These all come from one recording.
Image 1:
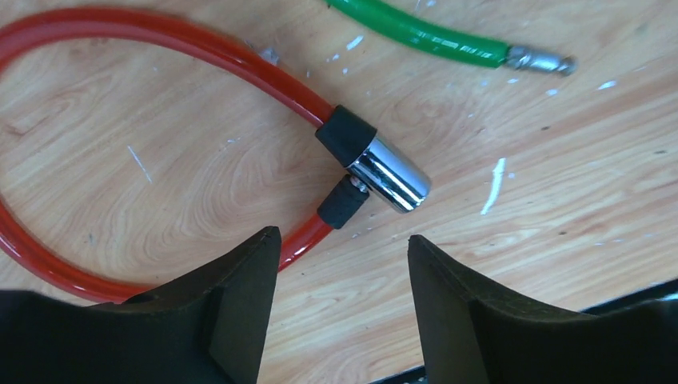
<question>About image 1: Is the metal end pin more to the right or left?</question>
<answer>Right.</answer>
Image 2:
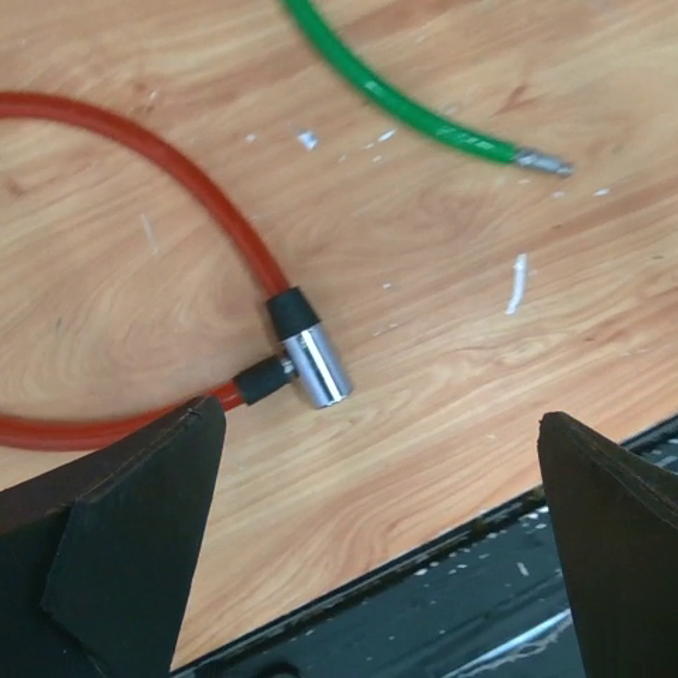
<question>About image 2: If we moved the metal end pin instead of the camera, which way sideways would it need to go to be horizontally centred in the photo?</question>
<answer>Left.</answer>
